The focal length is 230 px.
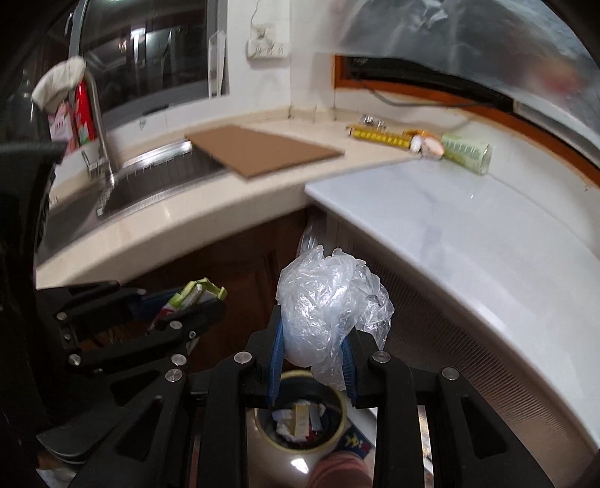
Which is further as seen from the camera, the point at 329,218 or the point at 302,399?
the point at 302,399

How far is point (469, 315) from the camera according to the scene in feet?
0.441

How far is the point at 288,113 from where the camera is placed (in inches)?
29.17

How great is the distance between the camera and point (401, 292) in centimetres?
22.7

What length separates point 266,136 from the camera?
0.454 meters

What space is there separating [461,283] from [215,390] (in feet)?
0.580

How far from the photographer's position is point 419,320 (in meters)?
0.214

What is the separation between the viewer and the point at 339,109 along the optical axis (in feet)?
2.125

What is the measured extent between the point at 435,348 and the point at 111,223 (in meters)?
0.411

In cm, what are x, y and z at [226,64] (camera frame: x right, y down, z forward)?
(-26.5, -62.8, 53.8)

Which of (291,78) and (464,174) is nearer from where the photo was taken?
(464,174)

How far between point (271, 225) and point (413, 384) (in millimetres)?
263

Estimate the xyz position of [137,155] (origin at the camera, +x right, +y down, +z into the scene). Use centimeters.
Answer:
(-51.3, -30.2, 51.9)

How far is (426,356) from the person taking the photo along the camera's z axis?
0.725 ft

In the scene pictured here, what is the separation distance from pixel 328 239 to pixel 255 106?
658mm

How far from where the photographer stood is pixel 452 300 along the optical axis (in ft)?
0.477

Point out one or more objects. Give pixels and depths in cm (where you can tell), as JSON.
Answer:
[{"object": "white worktop", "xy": [469, 240], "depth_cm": 19.2}, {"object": "yellow box", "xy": [379, 136], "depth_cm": 42.2}, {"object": "brown cardboard sheet", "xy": [259, 152], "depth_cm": 35.7}, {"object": "bin", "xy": [338, 432], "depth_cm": 46.7}, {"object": "green can", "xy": [467, 152], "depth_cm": 33.9}, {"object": "crumpled clear plastic bag", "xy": [323, 304]}]
